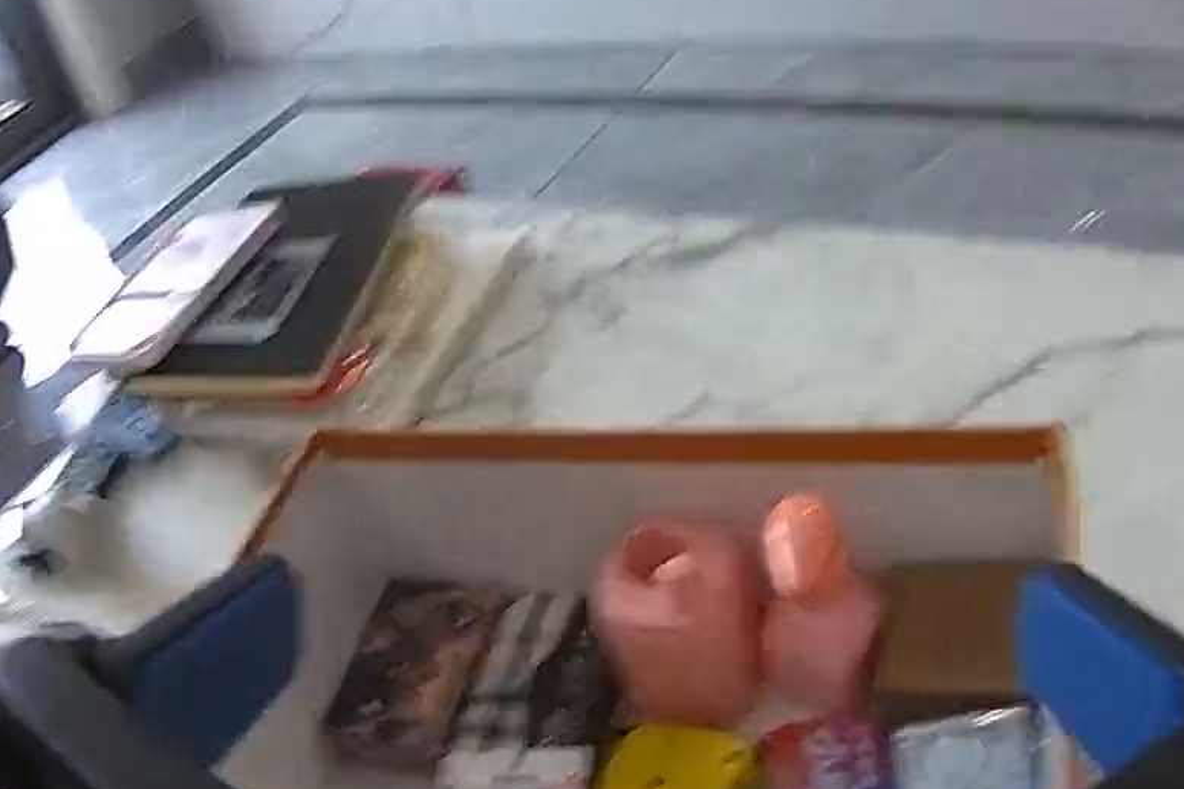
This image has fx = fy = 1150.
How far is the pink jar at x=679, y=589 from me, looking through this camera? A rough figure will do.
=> 41 cm.
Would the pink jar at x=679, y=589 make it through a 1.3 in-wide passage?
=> Nope.
